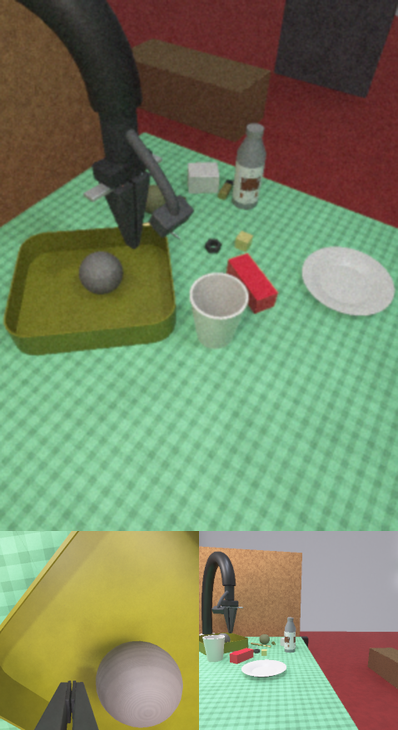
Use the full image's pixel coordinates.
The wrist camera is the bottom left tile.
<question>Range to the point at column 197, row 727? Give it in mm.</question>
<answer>It's about 248mm away.</answer>
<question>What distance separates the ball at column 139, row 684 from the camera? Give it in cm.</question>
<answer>That's 14.4cm.</answer>
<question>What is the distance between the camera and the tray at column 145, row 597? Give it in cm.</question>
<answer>Estimated at 18.3cm.</answer>
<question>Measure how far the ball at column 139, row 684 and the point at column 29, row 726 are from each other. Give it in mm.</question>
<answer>Around 104mm.</answer>
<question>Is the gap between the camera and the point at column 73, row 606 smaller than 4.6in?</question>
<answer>No.</answer>
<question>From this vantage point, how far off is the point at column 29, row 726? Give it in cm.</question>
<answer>About 18.0cm.</answer>
